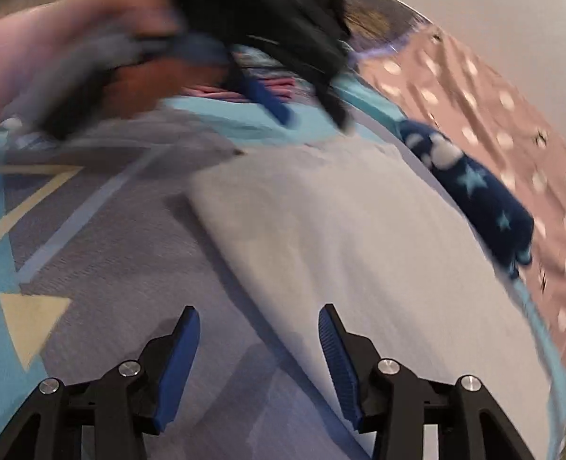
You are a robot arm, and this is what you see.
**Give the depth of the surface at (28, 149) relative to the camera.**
Approx. 12.8 centimeters.

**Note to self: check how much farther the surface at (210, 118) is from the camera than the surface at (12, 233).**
Approx. 14.9 centimeters.

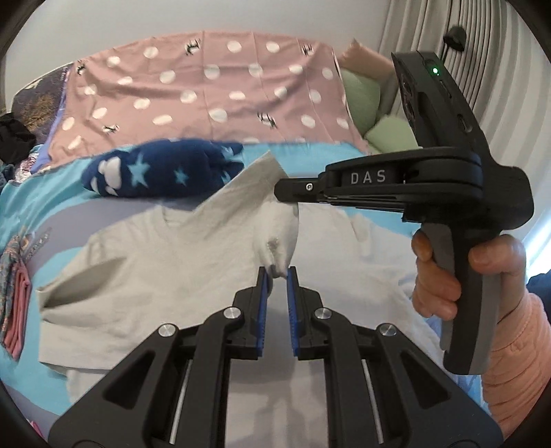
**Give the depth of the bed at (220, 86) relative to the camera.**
Approx. 76.2 centimeters.

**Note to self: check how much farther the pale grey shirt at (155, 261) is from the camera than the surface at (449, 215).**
Approx. 15.6 centimeters.

